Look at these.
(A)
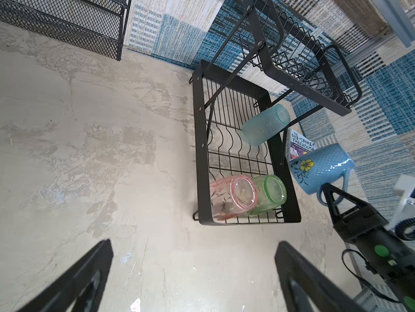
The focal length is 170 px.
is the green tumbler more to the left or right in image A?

right

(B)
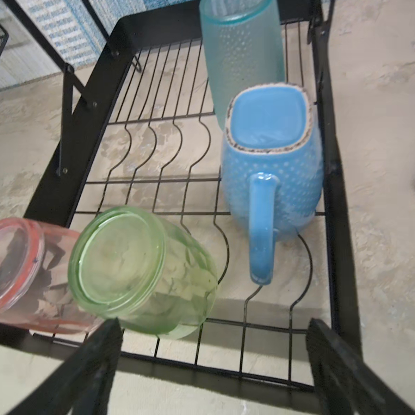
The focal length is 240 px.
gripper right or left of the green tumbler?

right

